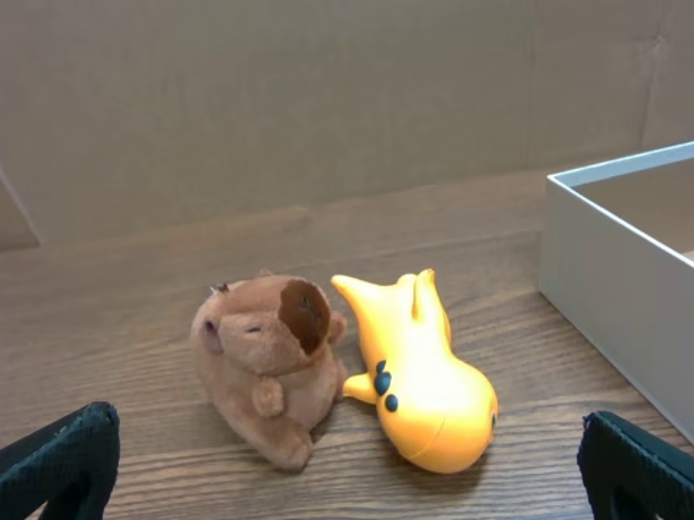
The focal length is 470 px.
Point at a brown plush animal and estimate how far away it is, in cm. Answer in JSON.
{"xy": [268, 330], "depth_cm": 24.5}
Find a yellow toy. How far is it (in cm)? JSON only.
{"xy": [428, 390], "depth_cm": 23.8}
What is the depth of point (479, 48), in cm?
52.5
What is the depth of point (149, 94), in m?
0.536
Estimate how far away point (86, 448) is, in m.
0.083
